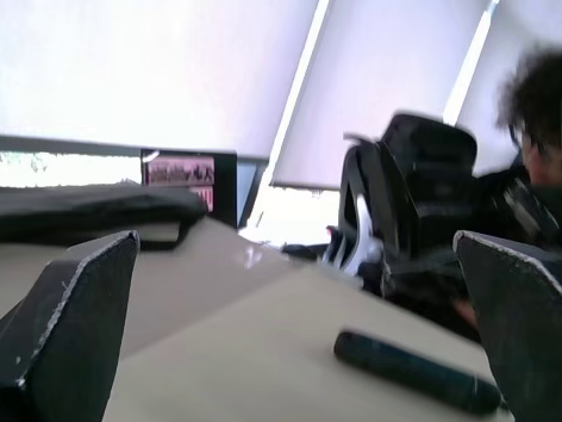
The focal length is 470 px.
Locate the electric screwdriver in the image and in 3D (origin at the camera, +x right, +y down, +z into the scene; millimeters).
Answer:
(417, 371), at (136, 160, 475)

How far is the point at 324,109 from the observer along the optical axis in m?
1.43

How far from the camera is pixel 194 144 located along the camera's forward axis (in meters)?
1.13

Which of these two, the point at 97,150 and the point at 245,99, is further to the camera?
the point at 245,99

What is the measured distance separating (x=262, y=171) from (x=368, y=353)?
35.76 inches

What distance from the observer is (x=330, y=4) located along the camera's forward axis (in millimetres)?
1274

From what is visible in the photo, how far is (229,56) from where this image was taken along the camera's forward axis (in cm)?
110.7

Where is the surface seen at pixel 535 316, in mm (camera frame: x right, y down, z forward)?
(41, 17, 76)

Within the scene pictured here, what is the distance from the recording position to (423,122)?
29.2 centimetres

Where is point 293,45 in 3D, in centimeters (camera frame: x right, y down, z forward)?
(3.1, -43.1, 123.9)

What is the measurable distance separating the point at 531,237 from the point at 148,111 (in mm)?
892

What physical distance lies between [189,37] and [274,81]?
29.8cm

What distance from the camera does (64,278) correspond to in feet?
0.23

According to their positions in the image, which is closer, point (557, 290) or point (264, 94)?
point (557, 290)

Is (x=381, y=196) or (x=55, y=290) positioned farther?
(x=381, y=196)

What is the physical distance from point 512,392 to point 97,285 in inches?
2.89

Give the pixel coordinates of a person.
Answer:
(549, 124)

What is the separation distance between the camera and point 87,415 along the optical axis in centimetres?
7.2

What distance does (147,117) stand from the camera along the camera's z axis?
3.266ft
